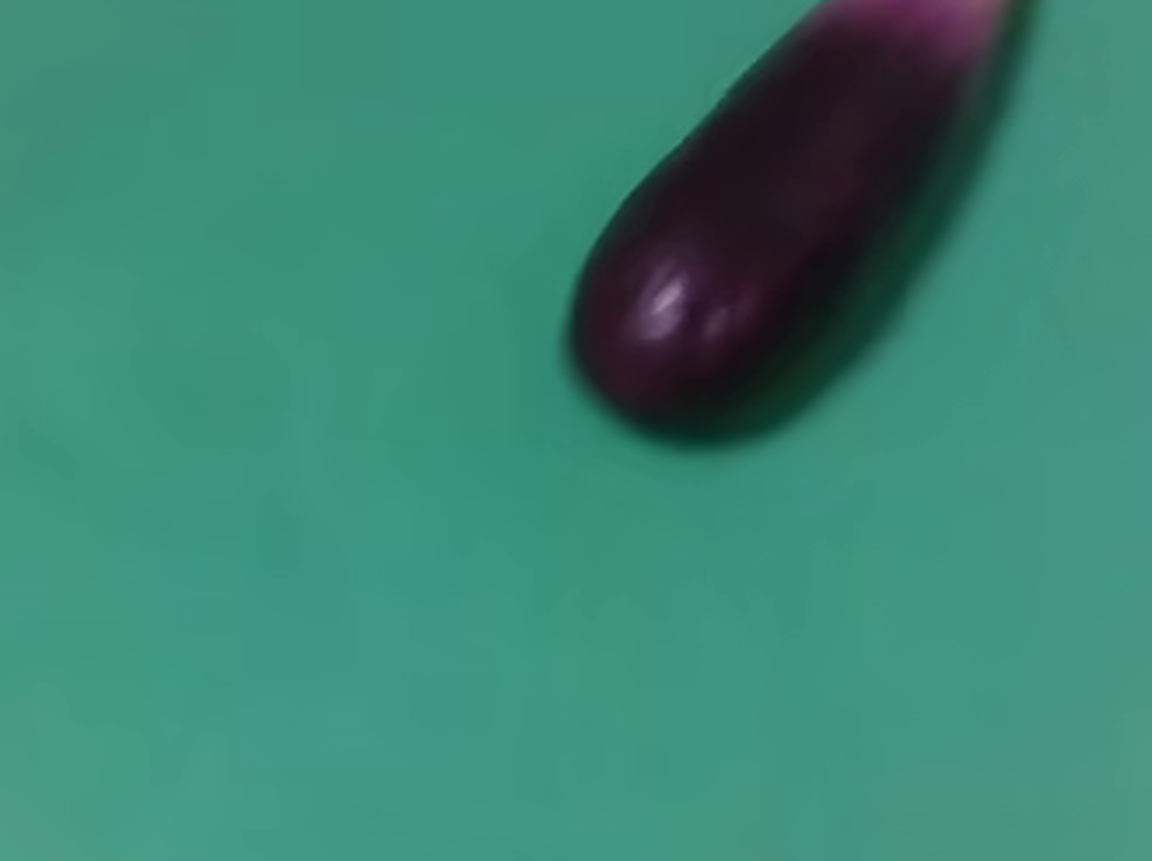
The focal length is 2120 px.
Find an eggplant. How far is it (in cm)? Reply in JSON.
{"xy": [751, 232], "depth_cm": 38.0}
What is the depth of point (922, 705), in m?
0.383
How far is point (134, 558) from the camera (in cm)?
39.3
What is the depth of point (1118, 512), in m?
0.402
